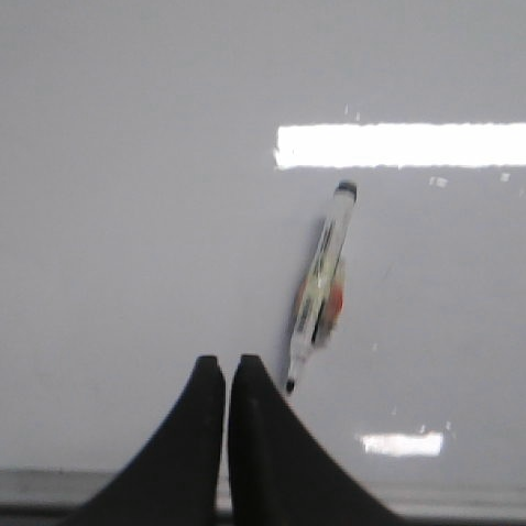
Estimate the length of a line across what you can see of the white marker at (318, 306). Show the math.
Physical size ≈ 13.9 cm
Opposite edges: (290, 391), (356, 193)
Size in pixels = √((356 - 290)² + (391 - 193)²) = 209 px
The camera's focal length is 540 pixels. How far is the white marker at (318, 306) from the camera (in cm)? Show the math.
Depth = focal length · physical size / size in pixels = 540 · 13.9 / 209 = 35.9 cm
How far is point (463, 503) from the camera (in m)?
0.32
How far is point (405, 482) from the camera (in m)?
0.33
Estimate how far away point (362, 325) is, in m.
0.36
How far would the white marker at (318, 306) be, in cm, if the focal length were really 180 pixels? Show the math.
Depth = focal length · physical size / size in pixels = 180 · 13.9 / 209 = 12.0 cm
